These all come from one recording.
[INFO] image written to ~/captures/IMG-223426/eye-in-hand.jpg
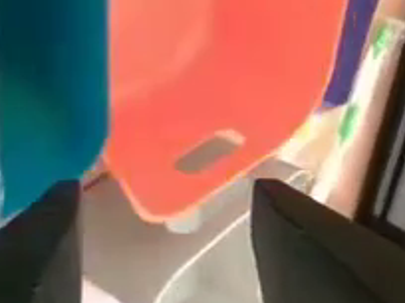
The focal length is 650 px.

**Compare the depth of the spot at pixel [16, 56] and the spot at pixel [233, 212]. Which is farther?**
The spot at pixel [233, 212] sits farther back.

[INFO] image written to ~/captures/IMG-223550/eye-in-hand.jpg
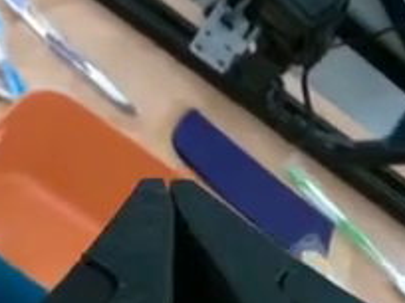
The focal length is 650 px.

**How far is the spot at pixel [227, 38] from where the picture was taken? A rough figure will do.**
Depth: 33 in.

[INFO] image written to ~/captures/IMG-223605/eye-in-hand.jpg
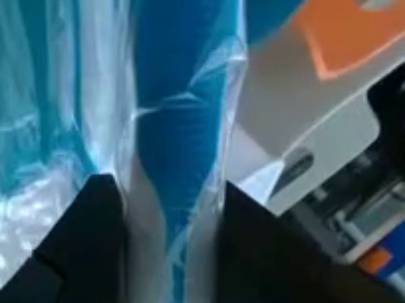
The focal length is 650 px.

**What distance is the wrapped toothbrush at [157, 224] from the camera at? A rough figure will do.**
It's roughly 3 in from the lens.

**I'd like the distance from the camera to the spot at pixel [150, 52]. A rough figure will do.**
Maybe 3 in.

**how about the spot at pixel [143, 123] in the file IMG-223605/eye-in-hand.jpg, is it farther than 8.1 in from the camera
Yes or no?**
no

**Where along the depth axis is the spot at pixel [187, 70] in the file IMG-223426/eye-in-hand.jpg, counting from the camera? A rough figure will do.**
14 in.

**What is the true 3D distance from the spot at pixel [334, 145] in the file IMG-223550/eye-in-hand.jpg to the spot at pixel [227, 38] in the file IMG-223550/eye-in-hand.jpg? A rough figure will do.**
Straight line: 8 in.

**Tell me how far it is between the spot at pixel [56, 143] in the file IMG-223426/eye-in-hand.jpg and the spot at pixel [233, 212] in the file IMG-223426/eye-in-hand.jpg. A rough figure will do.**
roughly 5 in

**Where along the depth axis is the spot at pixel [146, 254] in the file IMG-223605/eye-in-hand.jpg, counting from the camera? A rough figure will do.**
Close to 3 in.

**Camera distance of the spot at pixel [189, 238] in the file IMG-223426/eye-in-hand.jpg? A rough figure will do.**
Depth: 13 in.

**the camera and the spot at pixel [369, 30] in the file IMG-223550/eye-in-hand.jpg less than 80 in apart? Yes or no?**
yes

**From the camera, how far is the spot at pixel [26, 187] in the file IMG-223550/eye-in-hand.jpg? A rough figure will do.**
19 in from the camera.

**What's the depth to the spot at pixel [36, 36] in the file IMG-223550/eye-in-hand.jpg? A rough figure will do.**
Around 24 in.

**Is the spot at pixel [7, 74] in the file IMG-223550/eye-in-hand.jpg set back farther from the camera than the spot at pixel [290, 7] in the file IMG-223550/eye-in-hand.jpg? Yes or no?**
no

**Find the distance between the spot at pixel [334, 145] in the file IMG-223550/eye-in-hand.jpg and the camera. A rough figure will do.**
It's about 31 in away.

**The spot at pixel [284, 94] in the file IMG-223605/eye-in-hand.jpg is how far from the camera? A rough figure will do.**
Approximately 11 in.

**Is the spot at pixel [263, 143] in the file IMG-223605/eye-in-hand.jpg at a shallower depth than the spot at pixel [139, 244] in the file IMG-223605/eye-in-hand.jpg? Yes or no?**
no

